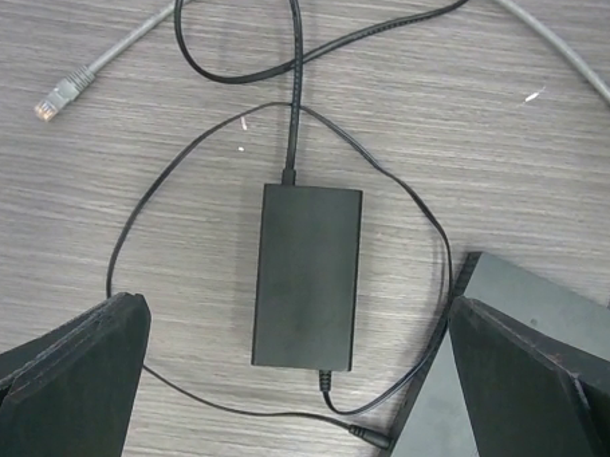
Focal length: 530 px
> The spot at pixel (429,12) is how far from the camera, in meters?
0.345
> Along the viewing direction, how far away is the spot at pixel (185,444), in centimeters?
32.4
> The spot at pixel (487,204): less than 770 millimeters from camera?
yes
